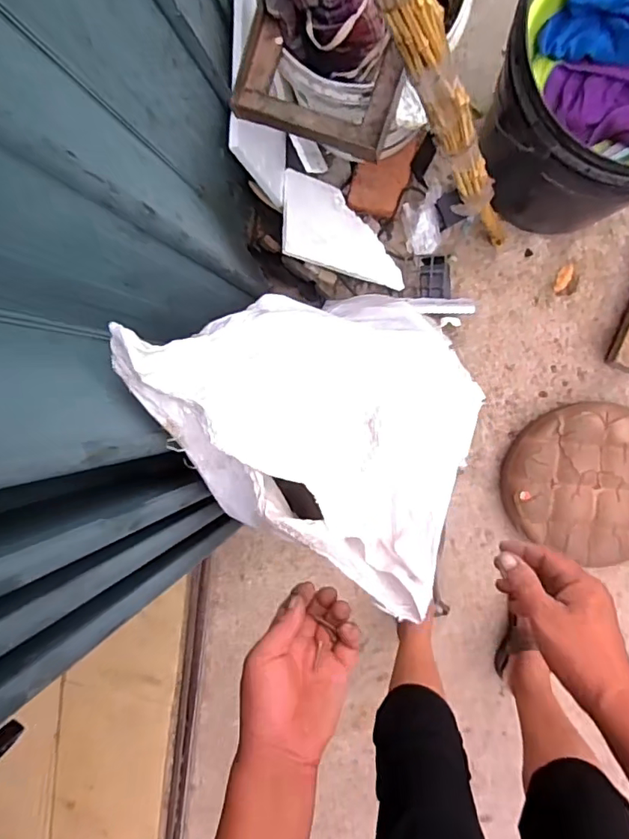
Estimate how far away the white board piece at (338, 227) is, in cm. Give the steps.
Endpoints: (286, 169), (402, 290)
Actual size: about 32.8 cm
Size in the image = sqrt((402 - 286)^2 + (290 - 169)^2) = 168 px
Focal length: about 520 px
Depth = focal length * actual size / size in the image = 520 * 32.8 / 168 = 101.5 cm
